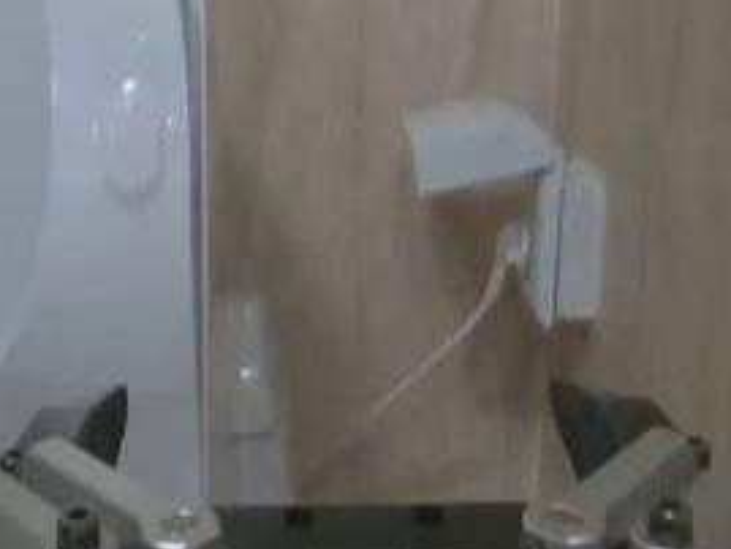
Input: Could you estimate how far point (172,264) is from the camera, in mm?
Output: Approx. 483 millimetres.
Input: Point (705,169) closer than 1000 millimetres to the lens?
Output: Yes.
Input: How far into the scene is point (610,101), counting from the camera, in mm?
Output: Approx. 718 millimetres.
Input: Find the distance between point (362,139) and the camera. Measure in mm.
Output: Approx. 866 millimetres.
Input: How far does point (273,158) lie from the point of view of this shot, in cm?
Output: Approx. 86.4 centimetres.
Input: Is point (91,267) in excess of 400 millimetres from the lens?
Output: Yes.
